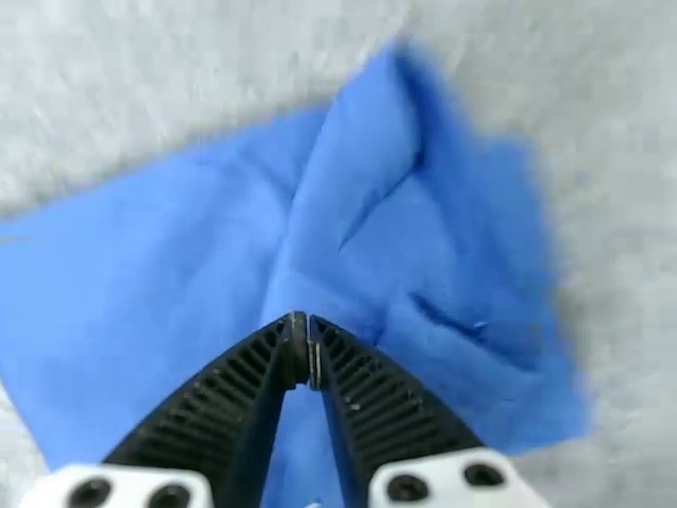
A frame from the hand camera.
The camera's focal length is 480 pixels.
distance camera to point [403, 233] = 15.7 centimeters
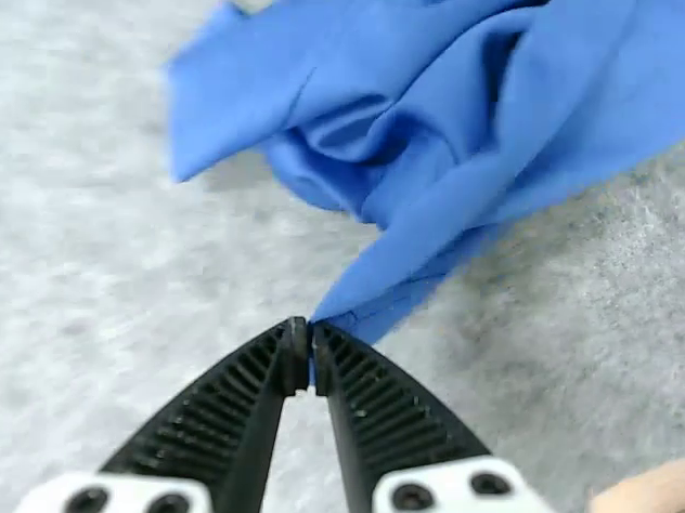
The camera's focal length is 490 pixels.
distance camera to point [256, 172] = 21.7 centimeters
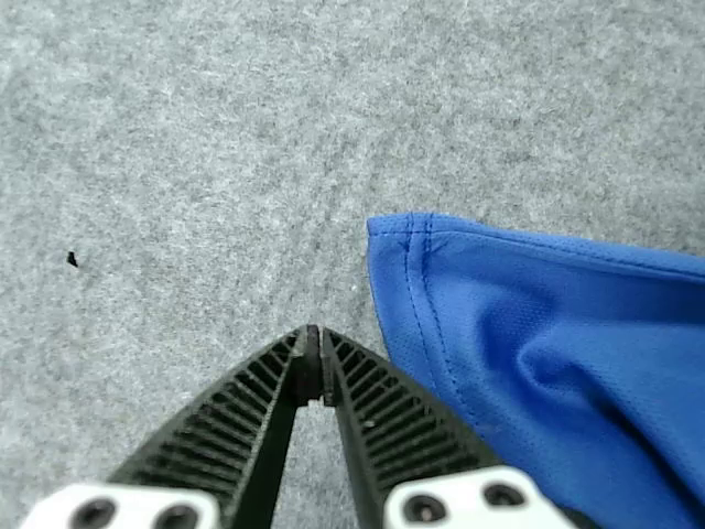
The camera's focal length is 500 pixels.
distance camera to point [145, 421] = 15.6 centimeters
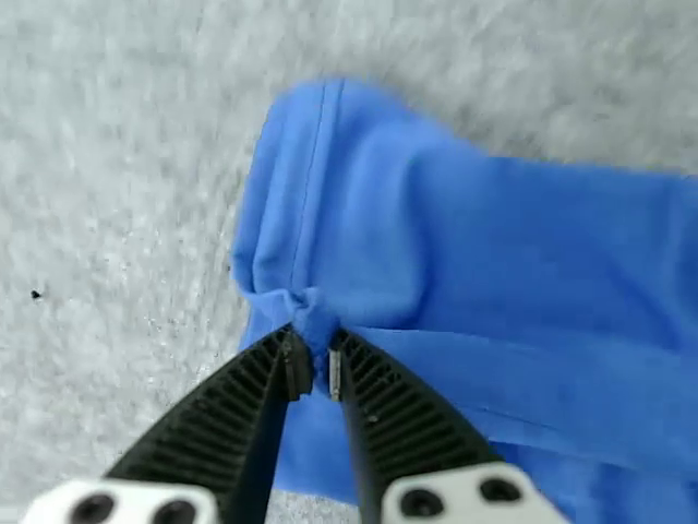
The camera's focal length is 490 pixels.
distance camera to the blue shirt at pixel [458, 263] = 16.9 centimeters
